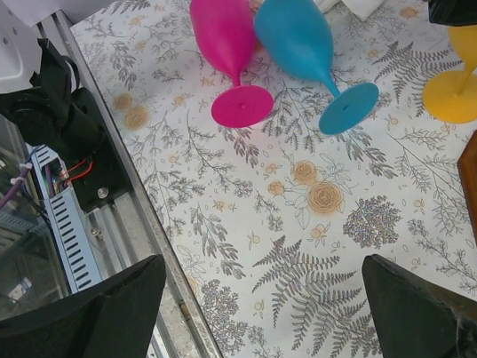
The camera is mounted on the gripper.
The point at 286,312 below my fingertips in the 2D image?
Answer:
Yes.
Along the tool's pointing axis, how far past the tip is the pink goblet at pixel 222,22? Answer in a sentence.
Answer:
I'd say 14.5 inches.
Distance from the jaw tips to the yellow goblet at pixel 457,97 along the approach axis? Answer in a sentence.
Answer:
That'd be 11.3 inches.
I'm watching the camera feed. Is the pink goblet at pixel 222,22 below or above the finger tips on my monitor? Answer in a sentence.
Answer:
In the photo, the pink goblet at pixel 222,22 is above the finger tips.
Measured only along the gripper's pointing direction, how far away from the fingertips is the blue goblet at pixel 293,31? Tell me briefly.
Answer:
Approx. 13.3 inches.
